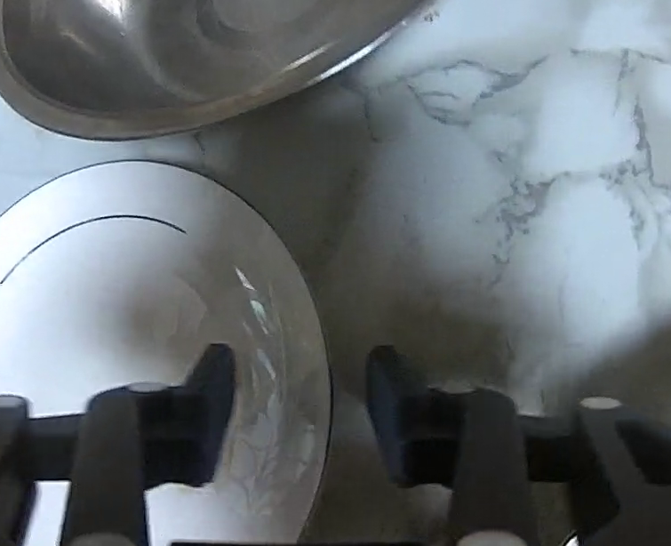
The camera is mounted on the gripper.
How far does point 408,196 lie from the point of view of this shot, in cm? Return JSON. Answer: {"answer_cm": 19.0}
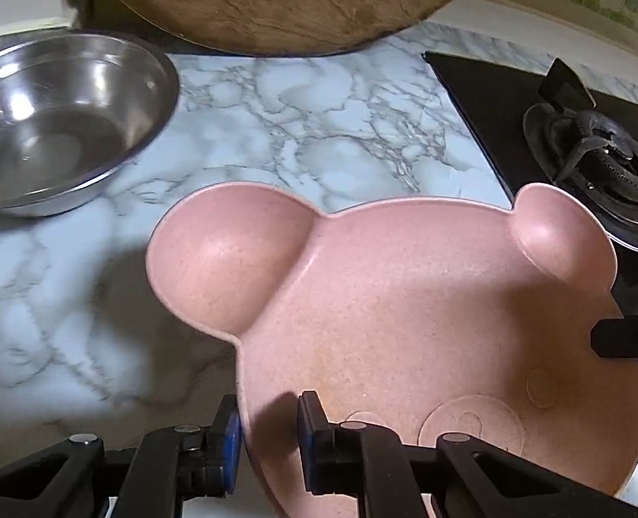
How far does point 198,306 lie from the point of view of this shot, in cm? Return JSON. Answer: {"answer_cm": 15.9}
